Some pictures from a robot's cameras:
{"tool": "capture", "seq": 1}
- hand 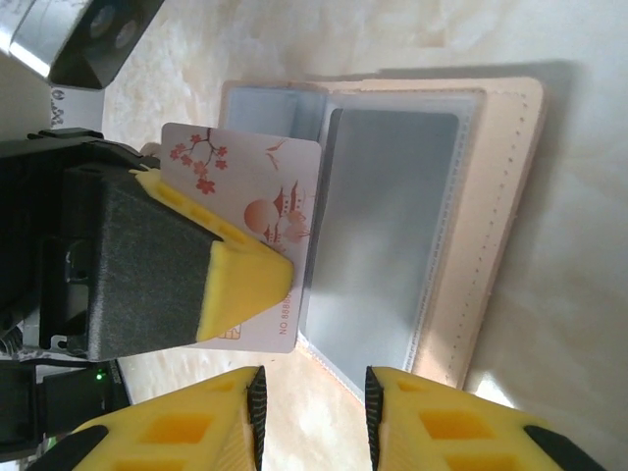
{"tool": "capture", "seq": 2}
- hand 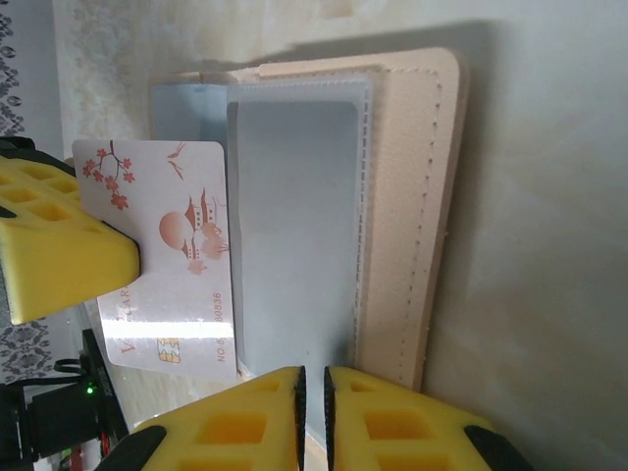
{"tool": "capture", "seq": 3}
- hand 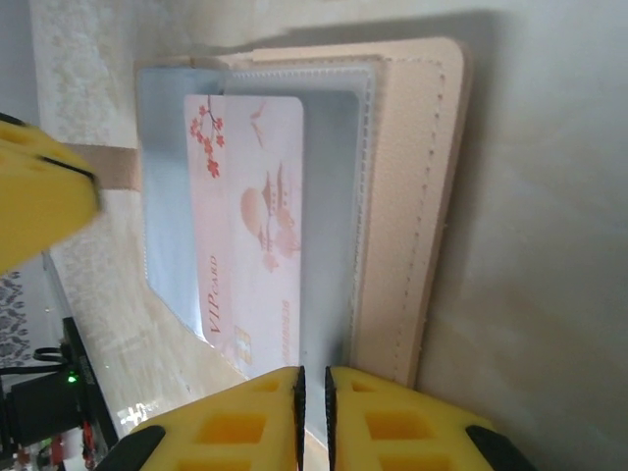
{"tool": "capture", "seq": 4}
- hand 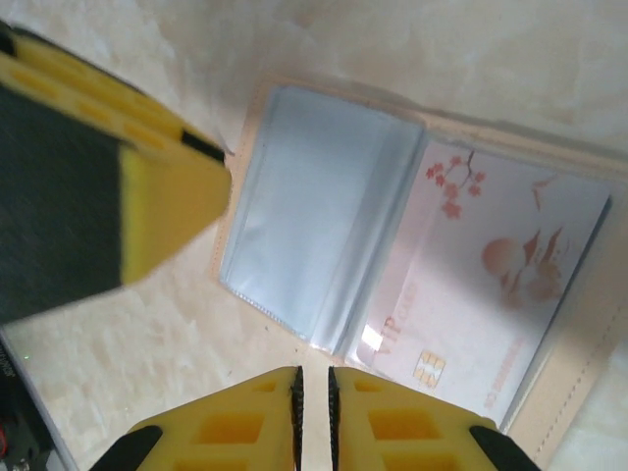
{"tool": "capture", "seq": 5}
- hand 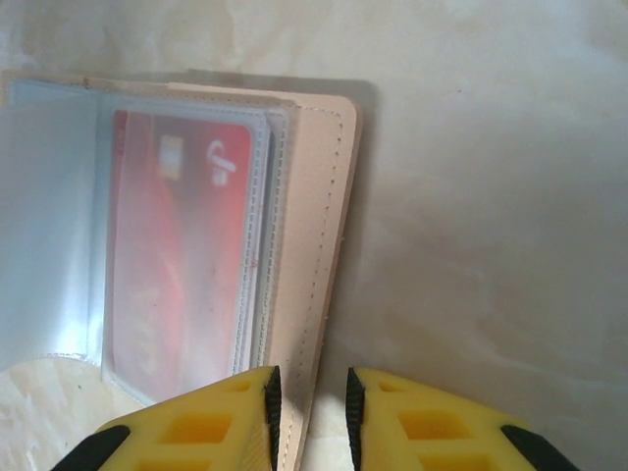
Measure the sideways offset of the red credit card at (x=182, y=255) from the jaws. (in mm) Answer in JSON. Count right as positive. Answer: {"right_mm": -37}
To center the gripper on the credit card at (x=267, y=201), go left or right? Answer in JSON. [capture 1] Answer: {"answer": "left"}
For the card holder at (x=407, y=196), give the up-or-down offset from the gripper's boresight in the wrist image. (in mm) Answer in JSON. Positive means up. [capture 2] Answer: {"up_mm": 49}
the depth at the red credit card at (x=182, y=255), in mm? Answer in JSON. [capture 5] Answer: {"answer_mm": 107}
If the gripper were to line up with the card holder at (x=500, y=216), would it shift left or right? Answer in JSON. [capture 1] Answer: {"answer": "right"}
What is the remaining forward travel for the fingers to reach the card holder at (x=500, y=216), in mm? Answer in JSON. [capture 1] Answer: {"answer_mm": 16}
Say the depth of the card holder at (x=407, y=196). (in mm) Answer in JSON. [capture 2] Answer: {"answer_mm": 70}
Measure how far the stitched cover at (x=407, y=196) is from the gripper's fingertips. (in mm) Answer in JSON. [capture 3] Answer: {"answer_mm": 52}
